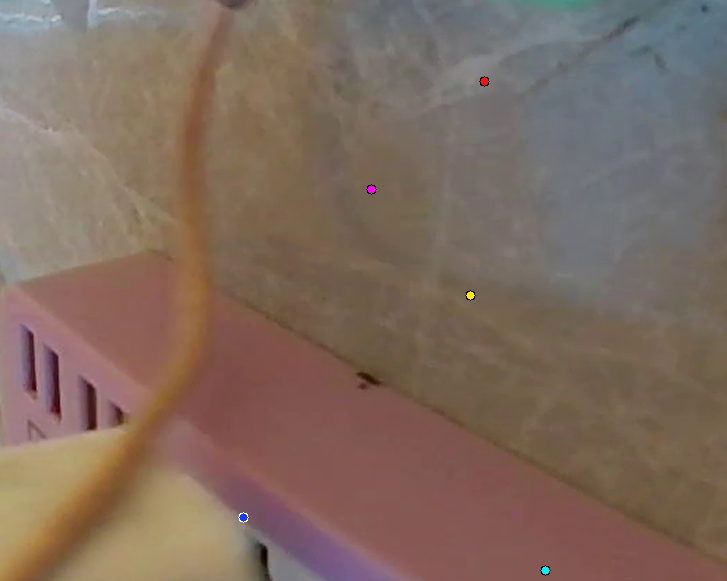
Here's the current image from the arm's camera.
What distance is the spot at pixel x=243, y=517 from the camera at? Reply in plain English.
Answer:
The spot at pixel x=243, y=517 sits about 11.2 cm away.
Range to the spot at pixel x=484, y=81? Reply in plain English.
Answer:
The depth is 11.7 cm.
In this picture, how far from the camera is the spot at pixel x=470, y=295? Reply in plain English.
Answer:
Looks like 12.4 cm.
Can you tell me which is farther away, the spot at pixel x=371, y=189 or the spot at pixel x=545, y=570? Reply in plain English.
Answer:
Farther: the spot at pixel x=371, y=189
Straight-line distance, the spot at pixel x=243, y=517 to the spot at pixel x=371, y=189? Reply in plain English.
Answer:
I'd say 5.0 cm.
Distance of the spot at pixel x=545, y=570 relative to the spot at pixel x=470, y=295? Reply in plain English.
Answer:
It comes to 4.0 cm.
